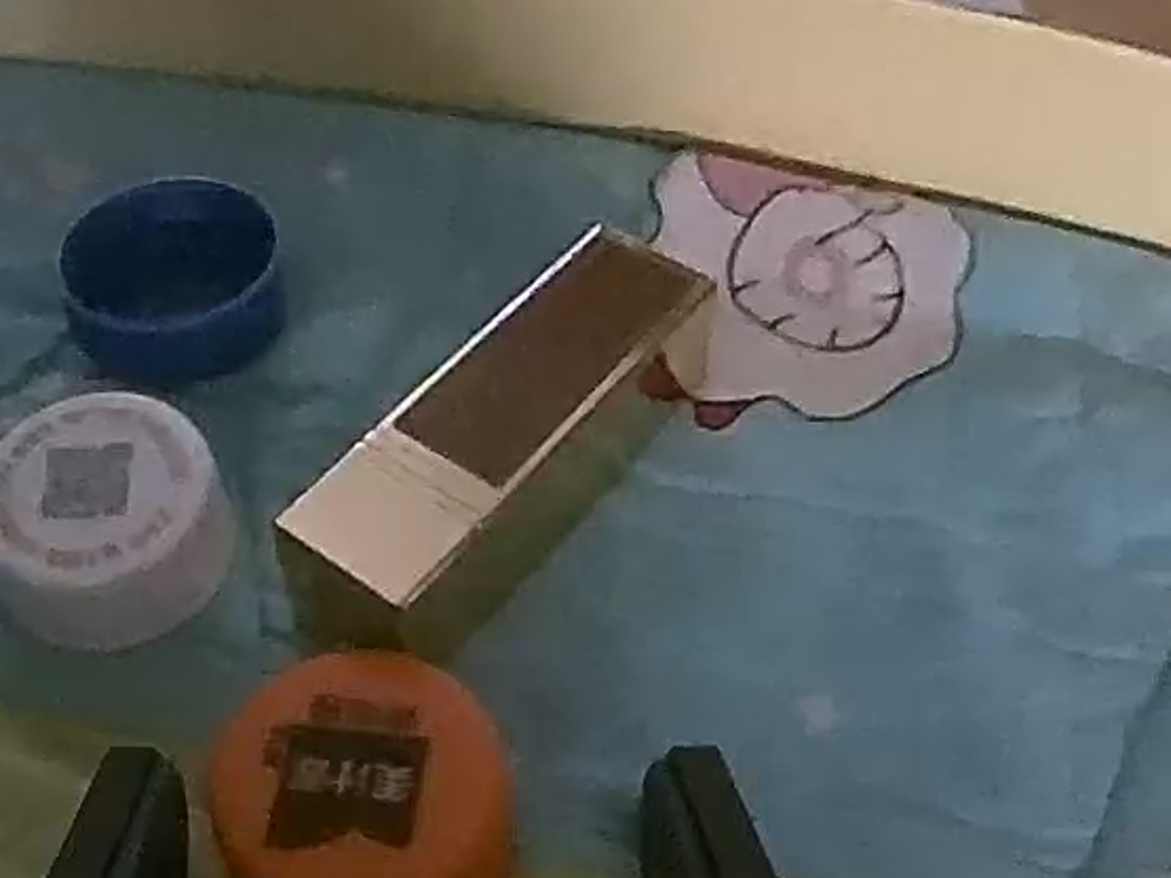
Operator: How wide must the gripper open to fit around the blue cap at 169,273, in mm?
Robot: 29
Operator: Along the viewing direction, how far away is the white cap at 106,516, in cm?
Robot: 14.1
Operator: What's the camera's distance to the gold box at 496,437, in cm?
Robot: 14.0
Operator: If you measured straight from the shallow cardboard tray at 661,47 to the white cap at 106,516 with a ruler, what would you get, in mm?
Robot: 104
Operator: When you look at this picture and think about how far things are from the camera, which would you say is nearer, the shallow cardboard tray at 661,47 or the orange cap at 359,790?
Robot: orange cap
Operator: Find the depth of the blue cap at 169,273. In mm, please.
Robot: 172
